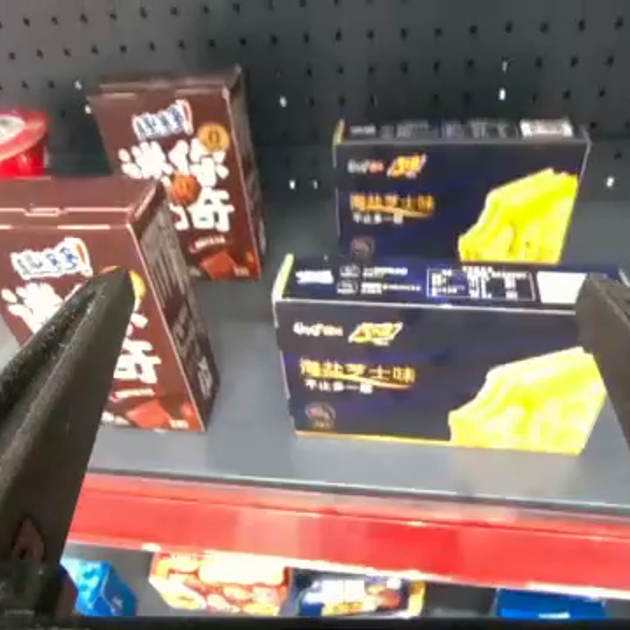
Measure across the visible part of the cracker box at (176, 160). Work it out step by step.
Real size ≈ 14.3 cm
Endpoints: (163, 75), (194, 276)
Apparent size = √((194 - 163)² + (276 - 75)²) = 203 px
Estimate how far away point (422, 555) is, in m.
0.298
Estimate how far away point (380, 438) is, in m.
0.320
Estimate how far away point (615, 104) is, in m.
0.427
